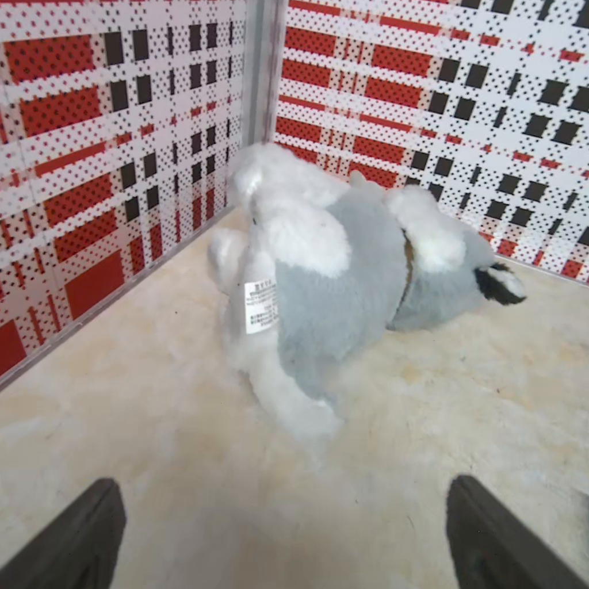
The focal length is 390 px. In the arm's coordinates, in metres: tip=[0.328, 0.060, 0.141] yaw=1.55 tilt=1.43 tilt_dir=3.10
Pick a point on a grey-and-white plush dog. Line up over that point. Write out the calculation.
Grey-and-white plush dog: pixel (320, 282)
Where the gripper would land: below the image
Gap right in the image ≈ 0.027 m
Gap up in the image ≈ 0.135 m
Image right, in the arm's axes = (cos(yaw), sin(yaw)) = (cos(1.55), sin(1.55)) = (0.021, 1.000)
Image up, in the arm's axes = (-sin(yaw), cos(yaw)) = (-1.000, 0.021)
Move = gap right · image right + gap up · image up = 0.027 · (0.021, 1.000) + 0.135 · (-1.000, 0.021) = (-0.134, 0.030) m
Goal = tip + move = (0.328, 0.060) + (-0.134, 0.030) = (0.194, 0.090) m
Length of the move = √((-0.134)² + 0.030²) = 0.137 m
Lined up before the move (within 0.02 m)? 0.137 ≥ 0.02, so no
